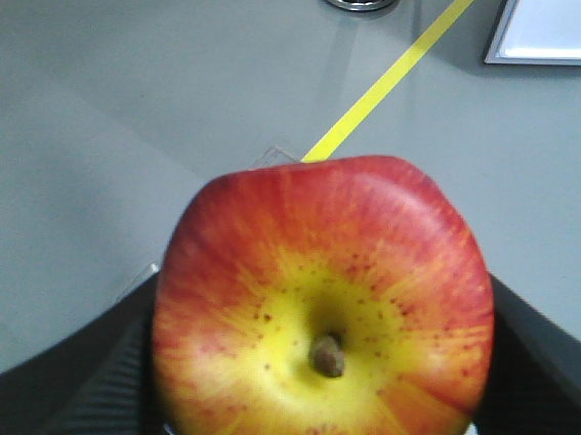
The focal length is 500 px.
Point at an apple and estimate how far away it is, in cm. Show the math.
Position in the image: (324, 306)
Edge pixels: (156, 295), (491, 295)
Size in pixels = 491 − 156 = 335 px
Physical size ≈ 6.3 cm
Depth = focal length × physical size ÷ size in pixels = 500 × 6.3 ÷ 335 = 9.4 cm
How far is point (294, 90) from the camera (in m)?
1.555
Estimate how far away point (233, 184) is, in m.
0.100
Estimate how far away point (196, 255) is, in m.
0.094
